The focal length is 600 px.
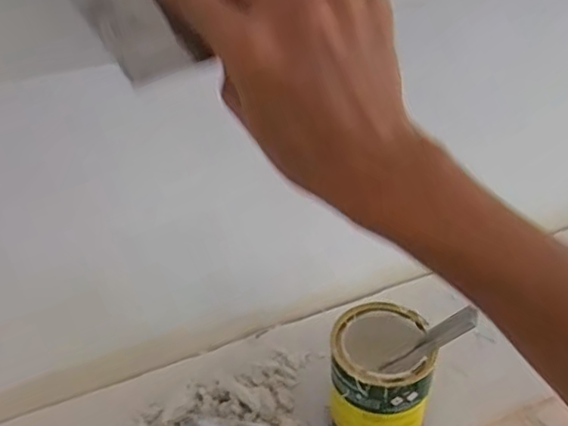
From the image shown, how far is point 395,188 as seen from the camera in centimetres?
26.7

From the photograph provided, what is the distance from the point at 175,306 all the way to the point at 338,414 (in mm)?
255

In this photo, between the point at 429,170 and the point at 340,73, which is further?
the point at 429,170

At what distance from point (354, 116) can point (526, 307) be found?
128 millimetres

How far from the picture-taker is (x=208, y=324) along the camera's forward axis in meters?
0.763

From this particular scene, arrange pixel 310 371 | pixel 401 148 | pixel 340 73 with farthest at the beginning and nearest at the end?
pixel 310 371 > pixel 401 148 > pixel 340 73

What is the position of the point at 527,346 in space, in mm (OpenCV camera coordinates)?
(122, 67, 299)

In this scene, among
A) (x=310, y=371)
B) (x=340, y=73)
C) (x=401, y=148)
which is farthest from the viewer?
(x=310, y=371)

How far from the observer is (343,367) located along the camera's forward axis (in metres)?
0.574

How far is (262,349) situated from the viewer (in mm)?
758

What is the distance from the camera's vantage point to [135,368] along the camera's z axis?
77.4cm

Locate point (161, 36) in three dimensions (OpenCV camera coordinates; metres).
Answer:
(-0.053, -0.077, 0.263)

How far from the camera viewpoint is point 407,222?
10.72 inches

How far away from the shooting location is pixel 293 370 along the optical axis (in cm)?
72.6

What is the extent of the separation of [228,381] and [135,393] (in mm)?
123

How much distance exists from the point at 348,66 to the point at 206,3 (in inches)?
2.48

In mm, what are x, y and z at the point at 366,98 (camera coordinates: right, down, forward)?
(34, -47, 250)

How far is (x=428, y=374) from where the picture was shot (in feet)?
1.913

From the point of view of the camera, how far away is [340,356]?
1.914 feet

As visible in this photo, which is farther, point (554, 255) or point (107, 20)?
point (554, 255)

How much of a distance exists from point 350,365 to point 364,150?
1.197ft

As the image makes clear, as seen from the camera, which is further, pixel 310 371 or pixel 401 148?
pixel 310 371
